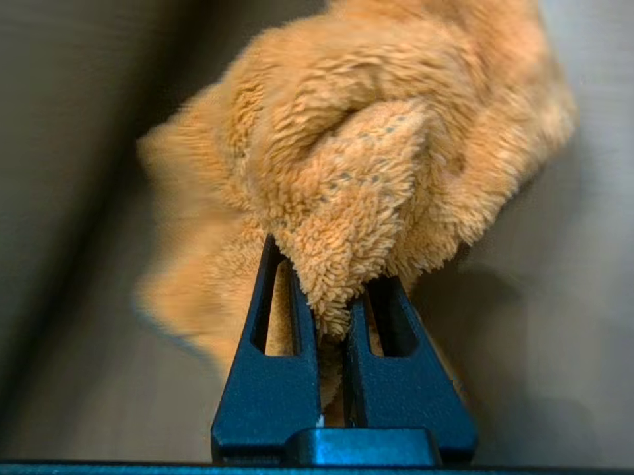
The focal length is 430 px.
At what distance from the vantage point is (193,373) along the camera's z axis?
0.193 metres

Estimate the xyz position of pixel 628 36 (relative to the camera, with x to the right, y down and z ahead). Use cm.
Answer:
(8.2, -5.3, 11.9)

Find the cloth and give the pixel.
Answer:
(363, 152)

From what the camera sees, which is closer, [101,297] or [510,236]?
[510,236]

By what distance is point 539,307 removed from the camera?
0.126 meters

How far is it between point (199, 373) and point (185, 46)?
150mm

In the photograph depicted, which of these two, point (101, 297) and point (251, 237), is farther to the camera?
point (101, 297)

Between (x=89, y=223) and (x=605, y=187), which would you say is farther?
(x=89, y=223)

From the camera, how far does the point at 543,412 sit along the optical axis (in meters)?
0.124

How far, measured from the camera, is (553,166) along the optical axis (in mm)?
127

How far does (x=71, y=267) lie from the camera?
0.745 ft

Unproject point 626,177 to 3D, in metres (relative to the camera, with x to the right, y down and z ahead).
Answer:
(0.081, -0.016, 0.117)

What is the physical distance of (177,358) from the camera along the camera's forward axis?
19.9cm

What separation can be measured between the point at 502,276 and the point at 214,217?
0.302ft

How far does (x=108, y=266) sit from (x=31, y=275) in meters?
0.040

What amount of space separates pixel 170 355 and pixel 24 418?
0.475 ft

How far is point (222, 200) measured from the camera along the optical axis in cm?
13.7

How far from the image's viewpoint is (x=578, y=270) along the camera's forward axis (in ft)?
0.400
